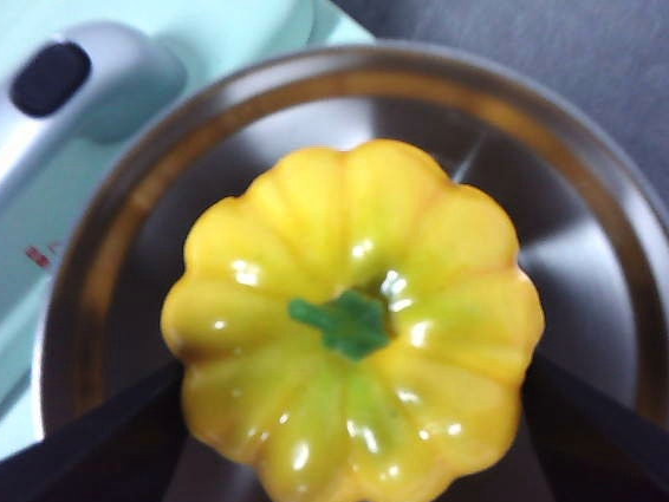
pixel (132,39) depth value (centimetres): 15.8
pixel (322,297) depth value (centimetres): 10.6
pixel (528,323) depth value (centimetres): 10.5
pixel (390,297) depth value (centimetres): 10.7
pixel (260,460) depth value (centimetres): 10.2
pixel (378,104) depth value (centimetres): 14.1
